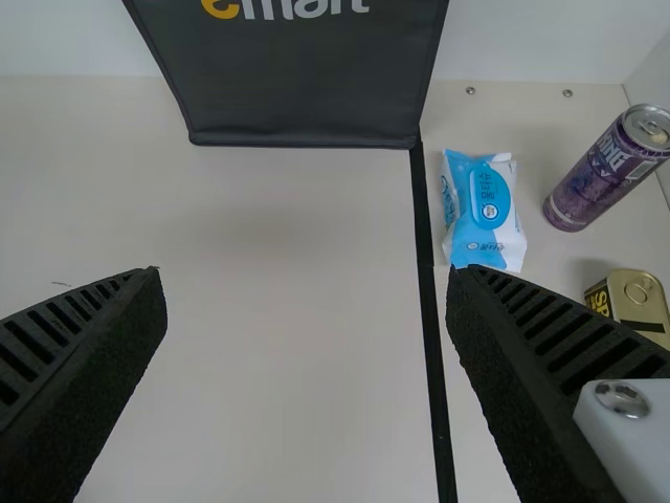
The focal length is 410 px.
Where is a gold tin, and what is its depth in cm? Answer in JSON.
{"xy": [634, 303], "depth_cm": 41.0}
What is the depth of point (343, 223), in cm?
49.3
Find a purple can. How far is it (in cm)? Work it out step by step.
Pixel: (610, 169)
Opposite edges: (592, 146), (629, 191)
Size in pixels = √((629 - 592)² + (191 - 146)²) = 58 px
Physical size ≈ 5.8 cm
Depth = focal length × physical size / size in pixels = 410 × 5.8 / 58 = 41.0 cm
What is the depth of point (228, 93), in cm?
46.5
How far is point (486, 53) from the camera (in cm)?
56.6
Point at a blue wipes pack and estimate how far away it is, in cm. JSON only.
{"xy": [485, 210], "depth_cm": 43.9}
